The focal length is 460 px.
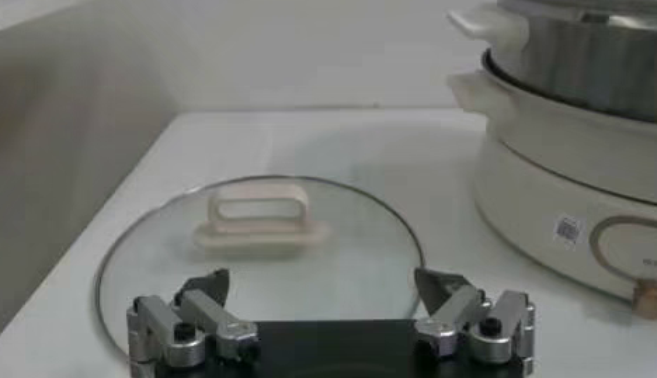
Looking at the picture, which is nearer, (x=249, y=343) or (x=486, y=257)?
(x=249, y=343)

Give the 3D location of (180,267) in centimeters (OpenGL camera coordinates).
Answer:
(-13.2, -7.0, -40.5)

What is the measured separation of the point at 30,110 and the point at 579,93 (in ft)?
2.596

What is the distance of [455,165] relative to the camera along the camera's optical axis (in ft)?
1.872

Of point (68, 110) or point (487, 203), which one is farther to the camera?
point (68, 110)

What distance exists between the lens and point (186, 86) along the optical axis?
2.358 feet

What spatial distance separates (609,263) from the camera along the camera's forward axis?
0.348m

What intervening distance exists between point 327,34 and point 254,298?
447 millimetres

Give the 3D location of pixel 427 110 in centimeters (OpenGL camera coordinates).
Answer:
(15.2, 12.2, -72.2)

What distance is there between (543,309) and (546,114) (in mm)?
149

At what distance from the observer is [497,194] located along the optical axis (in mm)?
419

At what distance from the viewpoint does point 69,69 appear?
70.3cm

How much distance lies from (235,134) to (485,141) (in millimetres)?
359

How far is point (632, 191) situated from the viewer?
321mm

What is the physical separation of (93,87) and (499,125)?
0.627 meters

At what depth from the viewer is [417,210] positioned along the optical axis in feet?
1.594

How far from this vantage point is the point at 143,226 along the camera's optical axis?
0.458 m

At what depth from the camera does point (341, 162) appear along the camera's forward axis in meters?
0.577

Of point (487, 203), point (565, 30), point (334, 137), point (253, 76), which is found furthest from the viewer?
point (253, 76)

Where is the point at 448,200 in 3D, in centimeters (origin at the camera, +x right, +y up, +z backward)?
(12.7, -1.1, -50.1)

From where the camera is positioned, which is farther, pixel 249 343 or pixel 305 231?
pixel 305 231

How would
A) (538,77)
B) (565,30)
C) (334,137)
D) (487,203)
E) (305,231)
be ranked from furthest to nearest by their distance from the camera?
(334,137)
(487,203)
(305,231)
(538,77)
(565,30)

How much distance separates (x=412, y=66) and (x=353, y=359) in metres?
0.617
